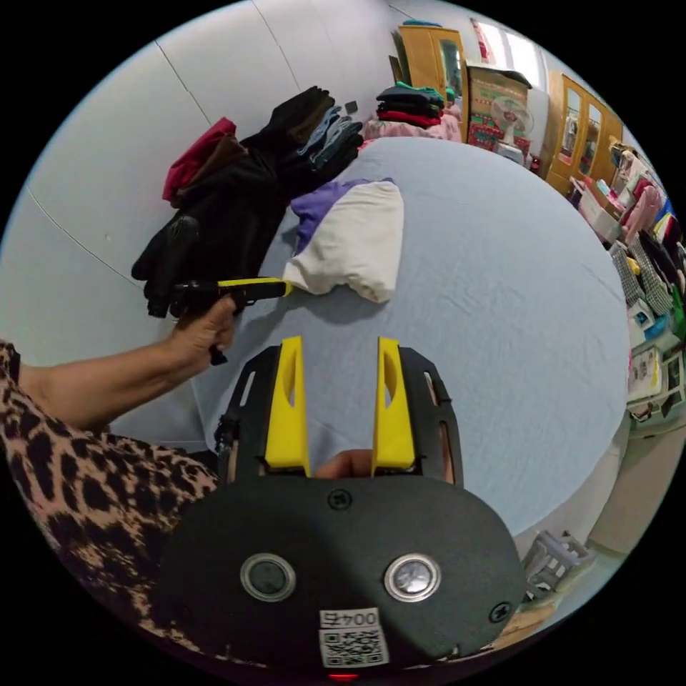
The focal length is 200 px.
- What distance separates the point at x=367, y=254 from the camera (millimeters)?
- 241 mm.
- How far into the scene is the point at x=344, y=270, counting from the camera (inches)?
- The camera is 9.3 in from the point at x=344, y=270.
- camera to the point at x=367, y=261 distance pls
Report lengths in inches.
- It's 9.4 in away.
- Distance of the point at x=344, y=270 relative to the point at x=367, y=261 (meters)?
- They're about 0.032 m apart.
